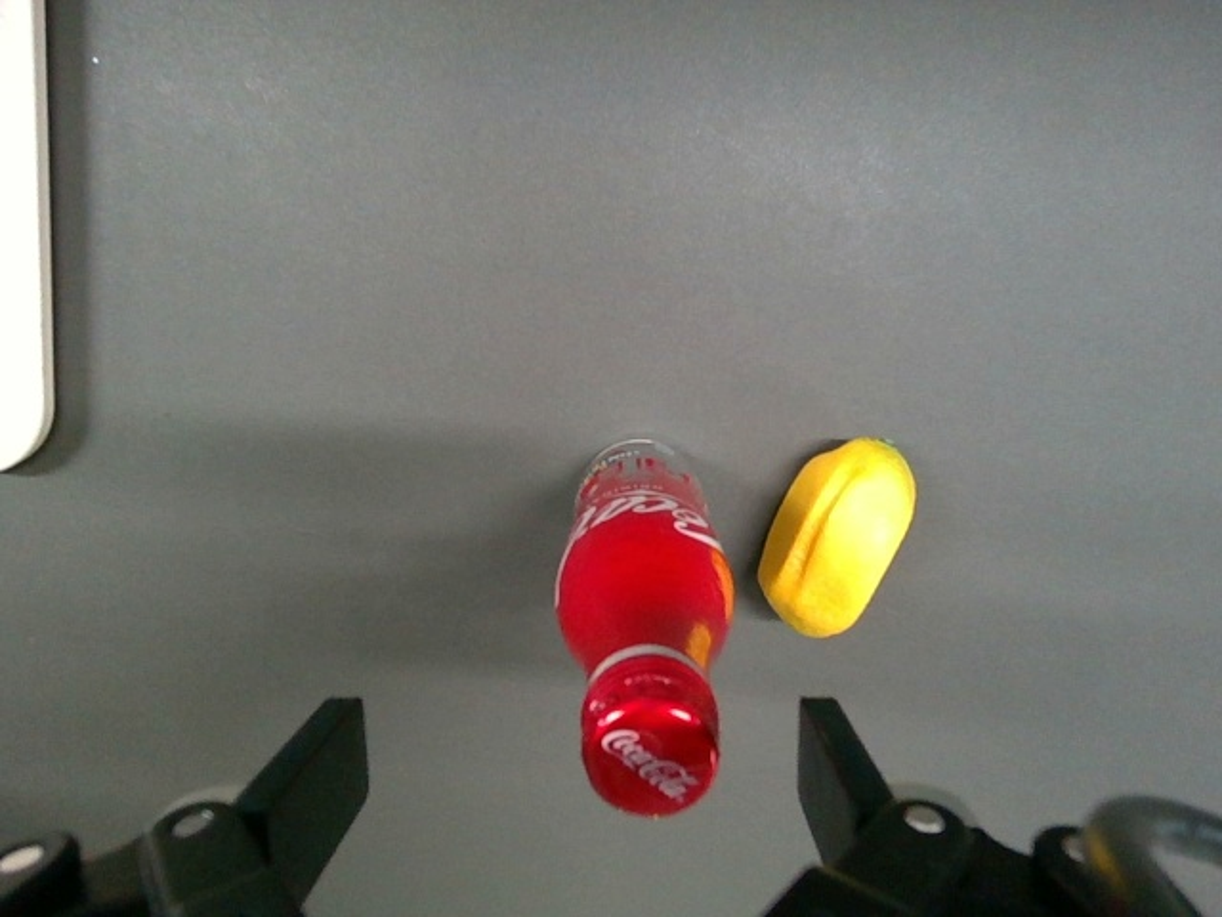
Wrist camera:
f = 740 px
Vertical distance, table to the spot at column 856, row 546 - 4.6cm
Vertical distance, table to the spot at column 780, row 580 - 3.6cm
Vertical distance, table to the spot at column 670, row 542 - 12.0cm
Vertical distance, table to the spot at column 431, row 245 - 0.0cm
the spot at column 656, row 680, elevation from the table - 17.5cm
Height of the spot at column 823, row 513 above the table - 3.9cm
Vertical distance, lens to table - 30.2cm
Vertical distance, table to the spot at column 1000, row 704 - 0.0cm
